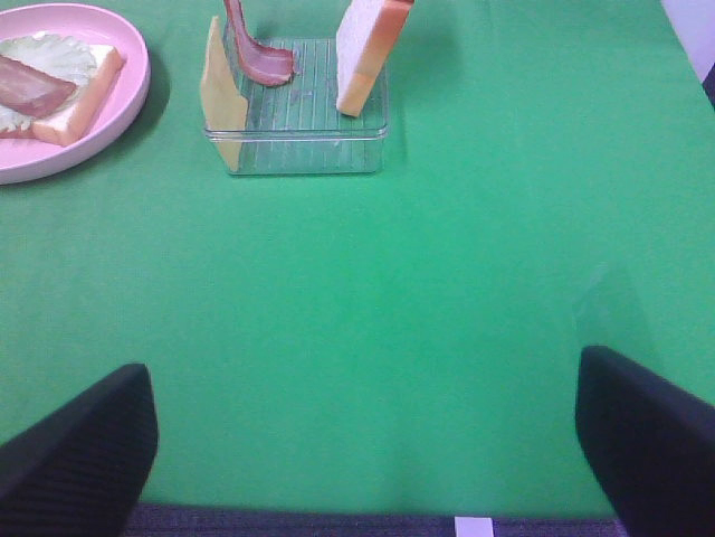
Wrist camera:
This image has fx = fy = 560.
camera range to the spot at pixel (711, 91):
47.5 cm
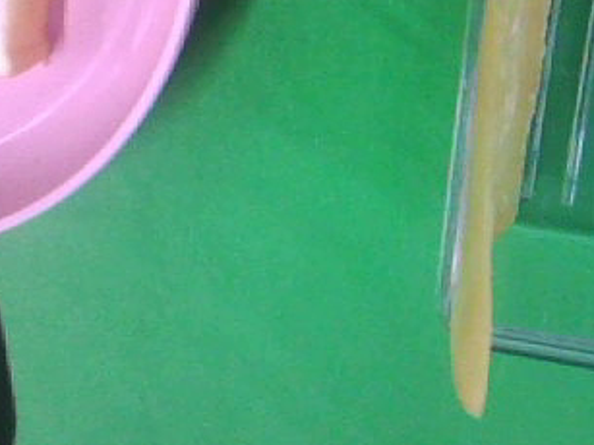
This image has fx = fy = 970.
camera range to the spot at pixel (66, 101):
26.4 cm
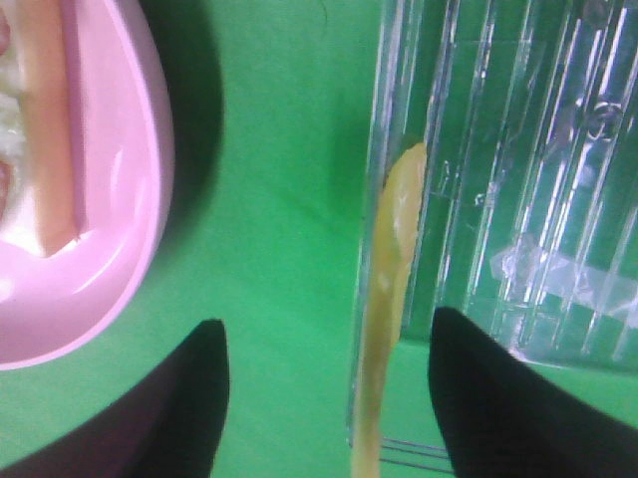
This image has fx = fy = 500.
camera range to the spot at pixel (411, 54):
15.2 cm
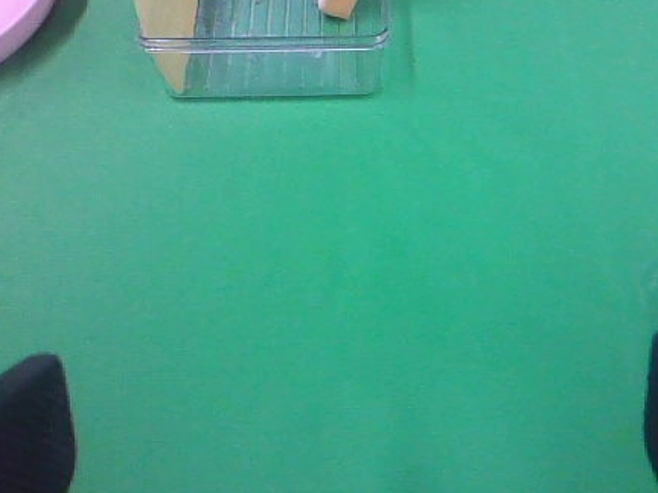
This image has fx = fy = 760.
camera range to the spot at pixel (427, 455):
32.8 cm
